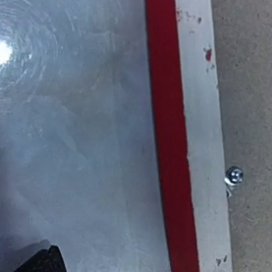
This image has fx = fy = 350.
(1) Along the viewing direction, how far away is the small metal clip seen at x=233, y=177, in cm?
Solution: 13
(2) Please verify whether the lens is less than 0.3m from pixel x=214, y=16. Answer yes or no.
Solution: Yes
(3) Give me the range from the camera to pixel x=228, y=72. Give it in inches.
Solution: 5
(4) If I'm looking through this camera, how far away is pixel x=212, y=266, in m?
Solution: 0.12
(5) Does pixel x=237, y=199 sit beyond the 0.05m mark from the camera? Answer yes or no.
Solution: Yes
